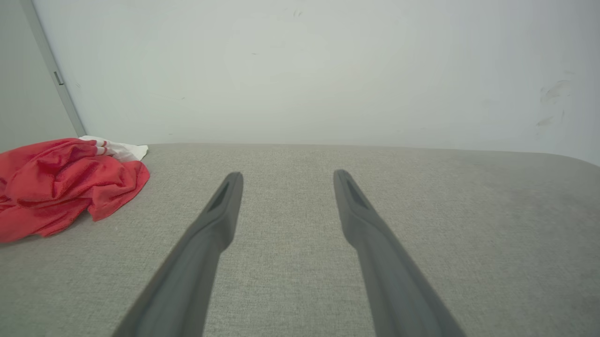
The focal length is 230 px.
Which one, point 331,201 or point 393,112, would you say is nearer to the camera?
point 331,201

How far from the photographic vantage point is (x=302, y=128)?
678 mm

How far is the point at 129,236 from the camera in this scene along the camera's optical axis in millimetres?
251

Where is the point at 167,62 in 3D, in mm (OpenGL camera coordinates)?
(-346, 261, -595)

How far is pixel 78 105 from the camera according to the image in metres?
0.653

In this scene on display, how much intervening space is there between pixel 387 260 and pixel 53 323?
27.5cm

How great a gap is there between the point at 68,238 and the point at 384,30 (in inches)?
27.48

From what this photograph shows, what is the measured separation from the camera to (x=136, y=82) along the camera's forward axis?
62.1 centimetres

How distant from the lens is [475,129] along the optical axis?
670mm

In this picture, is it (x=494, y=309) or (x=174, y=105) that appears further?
(x=174, y=105)

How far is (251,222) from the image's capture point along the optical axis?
272 mm

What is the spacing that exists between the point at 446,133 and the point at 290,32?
532 mm

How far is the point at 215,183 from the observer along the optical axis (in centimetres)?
34.0

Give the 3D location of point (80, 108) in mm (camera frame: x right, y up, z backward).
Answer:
(-651, 158, -657)

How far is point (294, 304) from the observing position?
0.195 meters

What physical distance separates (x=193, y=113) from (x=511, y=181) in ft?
2.447

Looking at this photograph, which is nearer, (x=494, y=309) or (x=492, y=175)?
(x=494, y=309)
